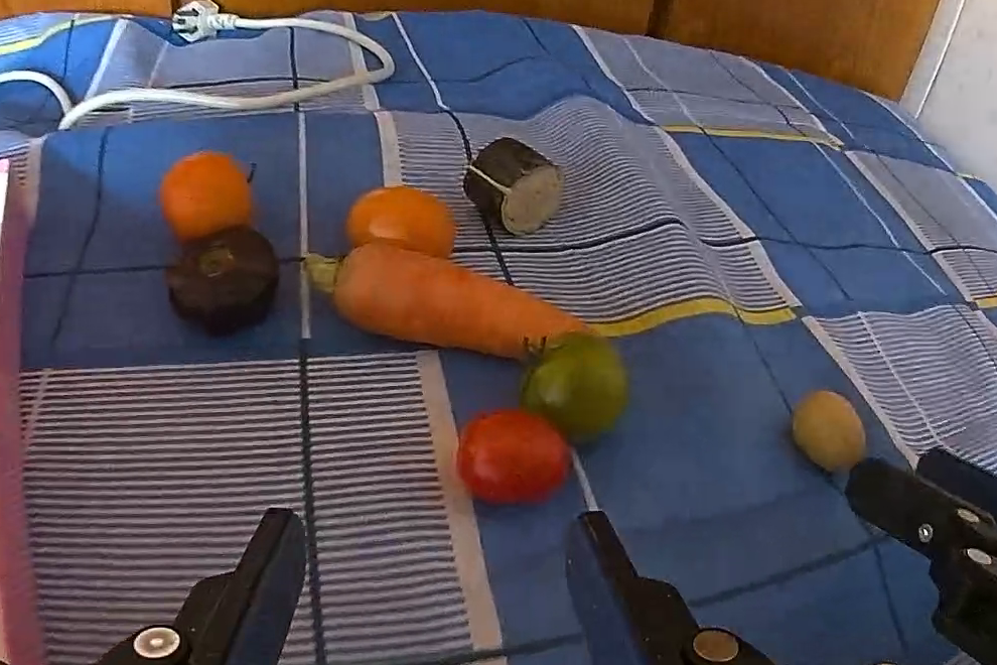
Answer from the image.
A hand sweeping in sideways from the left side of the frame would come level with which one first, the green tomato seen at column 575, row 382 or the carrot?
The carrot.
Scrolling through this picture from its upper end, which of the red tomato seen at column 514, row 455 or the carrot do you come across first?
The carrot.
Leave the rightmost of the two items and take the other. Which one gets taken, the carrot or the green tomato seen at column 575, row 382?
The carrot.
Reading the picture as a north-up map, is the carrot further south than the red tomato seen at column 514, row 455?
No.
